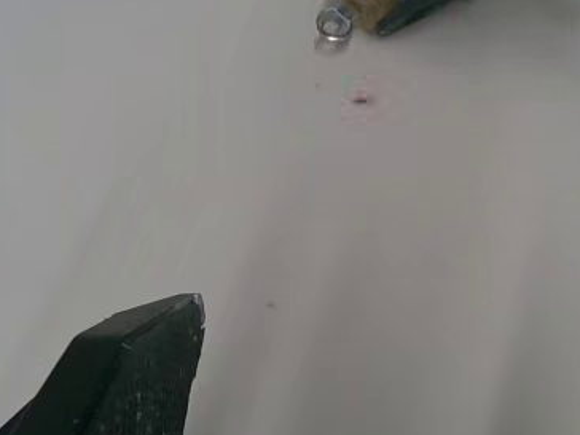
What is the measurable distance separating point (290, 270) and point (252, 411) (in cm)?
4.2

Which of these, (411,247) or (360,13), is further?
(360,13)

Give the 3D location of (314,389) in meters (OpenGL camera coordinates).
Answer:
(0.007, -0.046, -0.165)

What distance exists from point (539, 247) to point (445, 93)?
0.212ft

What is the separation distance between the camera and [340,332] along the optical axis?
0.17 m

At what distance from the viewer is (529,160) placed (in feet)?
0.64

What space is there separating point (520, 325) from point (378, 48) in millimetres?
112

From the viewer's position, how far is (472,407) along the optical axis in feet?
0.52

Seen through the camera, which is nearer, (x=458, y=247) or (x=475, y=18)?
(x=458, y=247)

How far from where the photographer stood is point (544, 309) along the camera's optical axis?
168mm

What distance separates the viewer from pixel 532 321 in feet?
0.55

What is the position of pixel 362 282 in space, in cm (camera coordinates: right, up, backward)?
(2.1, -1.9, -18.0)

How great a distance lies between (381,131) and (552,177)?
5.7cm

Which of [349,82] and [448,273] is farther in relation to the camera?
[349,82]

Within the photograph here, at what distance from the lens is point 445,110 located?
20.8cm

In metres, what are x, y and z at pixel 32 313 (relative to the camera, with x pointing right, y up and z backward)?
(-0.072, -0.027, -0.184)

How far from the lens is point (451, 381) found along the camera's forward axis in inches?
6.36

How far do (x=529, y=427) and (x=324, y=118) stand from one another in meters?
0.12

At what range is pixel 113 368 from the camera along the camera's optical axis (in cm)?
7.3

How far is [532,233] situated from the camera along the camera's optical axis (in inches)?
7.11

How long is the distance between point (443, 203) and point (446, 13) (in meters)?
0.08
